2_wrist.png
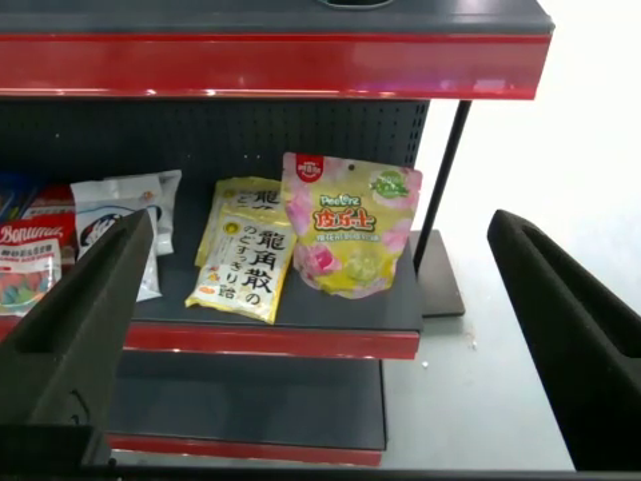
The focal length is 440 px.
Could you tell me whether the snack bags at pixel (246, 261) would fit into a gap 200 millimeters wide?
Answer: Yep.
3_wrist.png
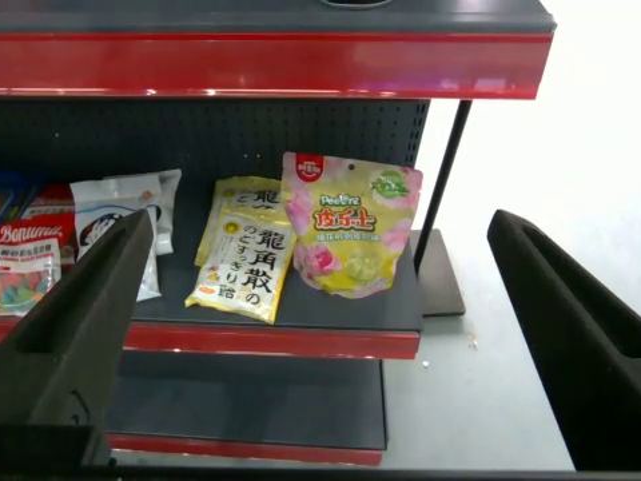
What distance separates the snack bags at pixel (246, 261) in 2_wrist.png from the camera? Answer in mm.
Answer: Approx. 661 millimeters.
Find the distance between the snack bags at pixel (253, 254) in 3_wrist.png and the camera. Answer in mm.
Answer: Approx. 666 millimeters.
